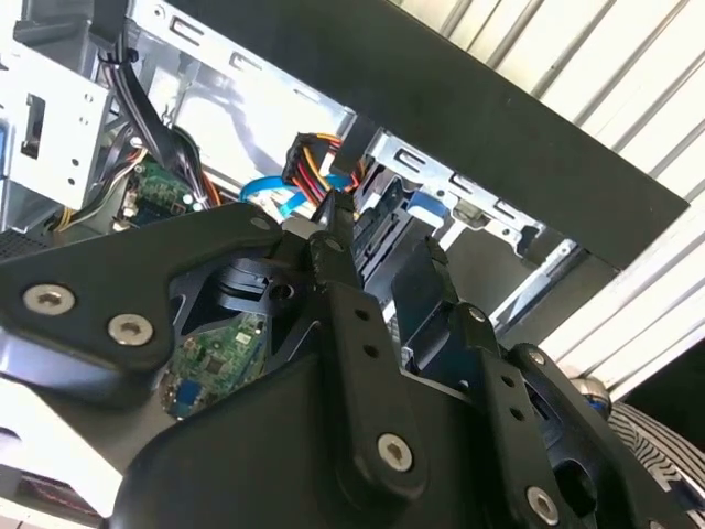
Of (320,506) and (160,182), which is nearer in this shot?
(320,506)

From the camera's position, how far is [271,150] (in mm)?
345

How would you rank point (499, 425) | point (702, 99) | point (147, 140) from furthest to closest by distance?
point (702, 99)
point (147, 140)
point (499, 425)

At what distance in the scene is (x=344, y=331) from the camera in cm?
8.6

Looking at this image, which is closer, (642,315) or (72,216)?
(72,216)

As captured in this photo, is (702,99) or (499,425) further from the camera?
(702,99)

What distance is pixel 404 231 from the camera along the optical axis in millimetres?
204

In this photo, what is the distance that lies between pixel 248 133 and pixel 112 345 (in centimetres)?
29.9

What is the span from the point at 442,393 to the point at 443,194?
0.365ft

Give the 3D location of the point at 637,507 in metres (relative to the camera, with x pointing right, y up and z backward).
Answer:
(0.053, -0.046, -0.080)

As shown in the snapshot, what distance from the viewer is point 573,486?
0.310 feet

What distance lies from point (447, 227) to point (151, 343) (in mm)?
156

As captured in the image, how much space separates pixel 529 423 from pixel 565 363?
0.42m

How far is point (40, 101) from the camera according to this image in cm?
17.1

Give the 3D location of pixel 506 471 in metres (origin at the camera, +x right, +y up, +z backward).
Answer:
(0.026, -0.035, -0.072)

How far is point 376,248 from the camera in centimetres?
21.1

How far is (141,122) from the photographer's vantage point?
213 millimetres

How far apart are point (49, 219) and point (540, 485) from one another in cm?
42.1

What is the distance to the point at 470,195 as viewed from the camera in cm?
17.5

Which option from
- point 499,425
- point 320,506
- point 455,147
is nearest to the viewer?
point 320,506

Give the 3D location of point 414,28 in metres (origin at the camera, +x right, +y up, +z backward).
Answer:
(0.021, 0.076, -0.142)

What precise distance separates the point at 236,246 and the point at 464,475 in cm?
6.8

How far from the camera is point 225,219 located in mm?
108
